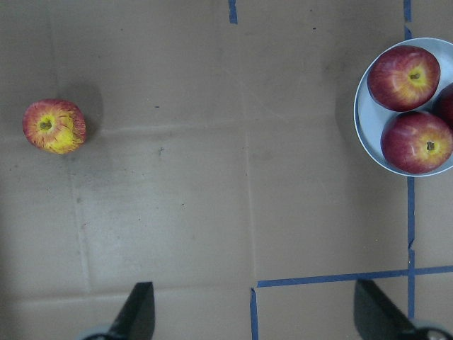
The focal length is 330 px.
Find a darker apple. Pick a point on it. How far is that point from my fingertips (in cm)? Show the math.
Where the fingertips would meet: pixel (252, 289), depth ~ 16.0 cm
Darker apple: pixel (405, 74), depth ~ 38.1 cm
Ahead = object depth - fingertip depth = 38.1 - 16.0 = 22.1 cm
Right of the fingertips ~ 19.4 cm
Down from the fingertips ~ -17.0 cm
Straight-line distance = sqrt(ahead**2 + right**2 + down**2) = sqrt(22.1**2 + 19.4**2 + (-17.0)**2) = 34.0 cm
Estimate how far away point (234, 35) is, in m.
0.442
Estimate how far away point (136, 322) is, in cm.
12.0
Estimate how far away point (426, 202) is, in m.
0.469
